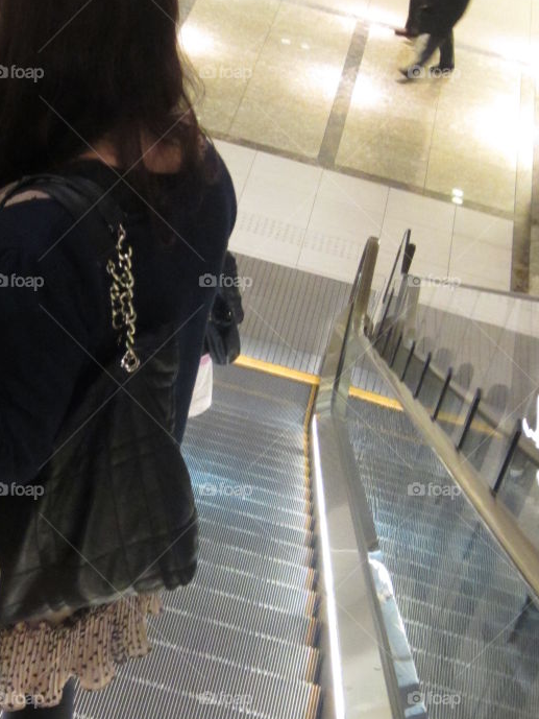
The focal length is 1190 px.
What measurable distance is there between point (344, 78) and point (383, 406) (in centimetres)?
736

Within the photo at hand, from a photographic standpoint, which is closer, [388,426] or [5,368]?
[5,368]

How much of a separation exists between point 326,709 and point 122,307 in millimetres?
1901

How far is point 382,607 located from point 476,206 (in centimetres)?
820

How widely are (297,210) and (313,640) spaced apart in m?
6.70

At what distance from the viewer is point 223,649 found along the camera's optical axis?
11.3 ft

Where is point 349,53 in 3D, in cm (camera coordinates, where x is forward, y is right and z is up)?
(1253, 82, 315)

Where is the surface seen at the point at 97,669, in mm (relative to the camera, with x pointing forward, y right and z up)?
(1899, -280, -505)

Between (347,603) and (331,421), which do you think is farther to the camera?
(331,421)

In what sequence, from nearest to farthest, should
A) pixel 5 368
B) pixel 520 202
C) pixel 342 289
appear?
pixel 5 368 < pixel 342 289 < pixel 520 202

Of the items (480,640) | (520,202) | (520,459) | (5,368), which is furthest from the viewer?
(520,202)

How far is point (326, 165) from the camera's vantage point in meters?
10.8

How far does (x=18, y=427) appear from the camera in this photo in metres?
1.55

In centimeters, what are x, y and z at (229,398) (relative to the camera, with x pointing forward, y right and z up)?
(758, -25, -25)

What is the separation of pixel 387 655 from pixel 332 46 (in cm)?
1041

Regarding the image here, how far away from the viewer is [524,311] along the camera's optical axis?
611 cm

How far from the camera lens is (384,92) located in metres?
12.1

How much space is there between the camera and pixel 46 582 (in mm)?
1730

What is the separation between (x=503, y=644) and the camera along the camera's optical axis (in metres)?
2.57

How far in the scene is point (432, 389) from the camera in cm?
619

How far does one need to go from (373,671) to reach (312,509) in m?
2.84

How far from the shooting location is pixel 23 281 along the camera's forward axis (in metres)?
1.52

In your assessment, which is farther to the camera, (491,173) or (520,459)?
(491,173)
